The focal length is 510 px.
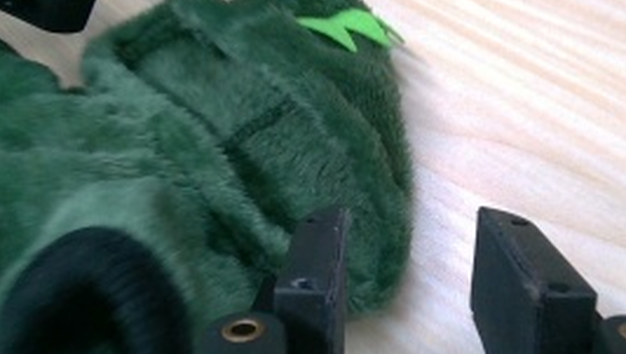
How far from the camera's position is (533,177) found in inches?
6.42

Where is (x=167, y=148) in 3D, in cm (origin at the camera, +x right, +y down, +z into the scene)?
(-4.3, -0.8, 15.6)

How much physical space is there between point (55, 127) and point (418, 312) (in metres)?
0.121

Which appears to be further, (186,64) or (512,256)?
(186,64)

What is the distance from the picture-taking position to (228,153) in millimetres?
173

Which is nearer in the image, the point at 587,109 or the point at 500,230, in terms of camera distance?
the point at 500,230

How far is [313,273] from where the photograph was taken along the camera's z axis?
0.077 metres

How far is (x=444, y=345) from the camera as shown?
140 mm

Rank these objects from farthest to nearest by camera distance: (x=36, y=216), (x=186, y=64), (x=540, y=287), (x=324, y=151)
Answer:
(x=186, y=64) → (x=324, y=151) → (x=36, y=216) → (x=540, y=287)

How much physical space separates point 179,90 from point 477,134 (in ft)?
0.347

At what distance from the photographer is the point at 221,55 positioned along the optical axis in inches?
7.22

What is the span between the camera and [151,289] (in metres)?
0.097

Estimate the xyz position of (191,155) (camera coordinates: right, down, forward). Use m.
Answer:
(-0.035, -0.006, 0.154)

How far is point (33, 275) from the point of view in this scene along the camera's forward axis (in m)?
0.099

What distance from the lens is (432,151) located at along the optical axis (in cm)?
17.7

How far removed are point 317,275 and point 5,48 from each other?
0.165 m

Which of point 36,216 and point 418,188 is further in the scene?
point 418,188

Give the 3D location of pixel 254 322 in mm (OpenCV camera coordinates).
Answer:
(-8, 20, 71)

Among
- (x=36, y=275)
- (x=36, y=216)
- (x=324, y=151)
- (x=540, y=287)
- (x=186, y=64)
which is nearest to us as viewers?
(x=540, y=287)

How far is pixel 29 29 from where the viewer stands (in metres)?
0.264

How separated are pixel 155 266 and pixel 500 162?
11.8cm

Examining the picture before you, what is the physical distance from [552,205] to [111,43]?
16.6 cm

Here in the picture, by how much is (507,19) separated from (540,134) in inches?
2.34
